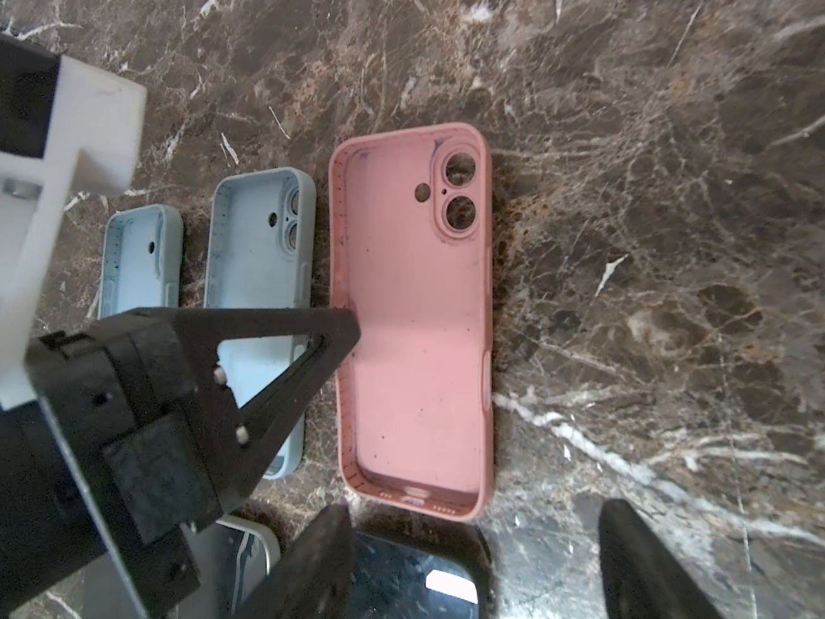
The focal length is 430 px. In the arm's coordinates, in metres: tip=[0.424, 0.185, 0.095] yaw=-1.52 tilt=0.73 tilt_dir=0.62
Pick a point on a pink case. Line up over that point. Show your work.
Pink case: pixel (414, 332)
Going straight down, the gripper lands at: (560, 443)
Error right in the image ≈ -0.062 m
Error up in the image ≈ 0.040 m
Image right, in the arm's axes = (cos(yaw), sin(yaw)) = (cos(-1.52), sin(-1.52)) = (0.051, -0.999)
Image up, in the arm's axes = (-sin(yaw), cos(yaw)) = (0.999, 0.051)
Move = error right * image right + error up * image up = -0.062 * (0.051, -0.999) + 0.040 * (0.999, 0.051) = (0.037, 0.064) m
New position = tip + move = (0.424, 0.185) + (0.037, 0.064) = (0.461, 0.249) m
Distance to move = sqrt(0.037^2 + 0.064^2) = 0.074 m
Lined up already (within 0.02 m)? 0.074 >= 0.02, so no
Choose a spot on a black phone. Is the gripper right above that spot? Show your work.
Black phone: pixel (414, 597)
Going straight down, the gripper lands at: (560, 443)
Error right in the image ≈ -0.061 m
Error up in the image ≈ -0.063 m
Image right, in the arm's axes = (cos(yaw), sin(yaw)) = (cos(-1.52), sin(-1.52)) = (0.051, -0.999)
Image up, in the arm's axes = (-sin(yaw), cos(yaw)) = (0.999, 0.051)
Move = error right * image right + error up * image up = -0.061 * (0.051, -0.999) + (-0.063) * (0.999, 0.051) = (-0.066, 0.058) m
New position = tip + move = (0.424, 0.185) + (-0.066, 0.058) = (0.358, 0.243) m
Distance to move = sqrt((-0.066)^2 + 0.058^2) = 0.088 m
Lined up (within 0.02 m)? 0.088 >= 0.02, so no
